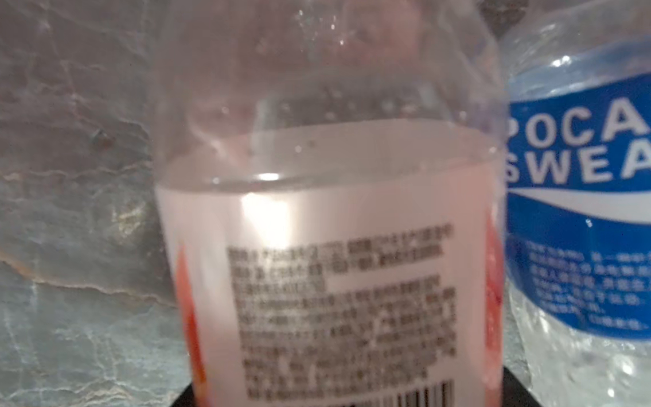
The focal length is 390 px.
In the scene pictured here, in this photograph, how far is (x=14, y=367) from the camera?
4.91 inches

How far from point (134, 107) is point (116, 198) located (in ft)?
0.081

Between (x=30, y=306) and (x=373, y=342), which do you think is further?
(x=30, y=306)

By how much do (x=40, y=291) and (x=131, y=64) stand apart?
0.067 metres

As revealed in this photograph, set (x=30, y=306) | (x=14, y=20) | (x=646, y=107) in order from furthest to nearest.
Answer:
(x=30, y=306) > (x=14, y=20) > (x=646, y=107)

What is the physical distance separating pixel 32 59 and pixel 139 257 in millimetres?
55

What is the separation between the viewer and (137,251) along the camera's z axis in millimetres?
117

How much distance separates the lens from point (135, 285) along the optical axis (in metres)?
0.120

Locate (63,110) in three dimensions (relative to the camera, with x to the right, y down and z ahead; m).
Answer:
(-0.068, -0.023, 0.105)

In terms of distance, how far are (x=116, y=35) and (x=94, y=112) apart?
20mm

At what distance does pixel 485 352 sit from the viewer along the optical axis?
6.5 centimetres

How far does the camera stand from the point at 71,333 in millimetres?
123

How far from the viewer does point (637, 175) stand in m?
0.058

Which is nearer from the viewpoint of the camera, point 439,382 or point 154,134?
point 439,382

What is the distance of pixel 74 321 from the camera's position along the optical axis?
0.122 m

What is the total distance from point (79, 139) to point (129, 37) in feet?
0.095

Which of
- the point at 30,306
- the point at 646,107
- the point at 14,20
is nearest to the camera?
the point at 646,107

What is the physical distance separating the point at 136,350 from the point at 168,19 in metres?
0.091

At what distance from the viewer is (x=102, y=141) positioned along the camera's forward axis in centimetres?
10.8

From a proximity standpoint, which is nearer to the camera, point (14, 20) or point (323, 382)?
point (323, 382)

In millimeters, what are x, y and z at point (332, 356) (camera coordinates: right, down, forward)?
(1, 20, 57)

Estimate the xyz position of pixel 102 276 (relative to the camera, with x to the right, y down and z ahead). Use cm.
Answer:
(-6.4, 1.9, 11.9)

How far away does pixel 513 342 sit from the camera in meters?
0.134
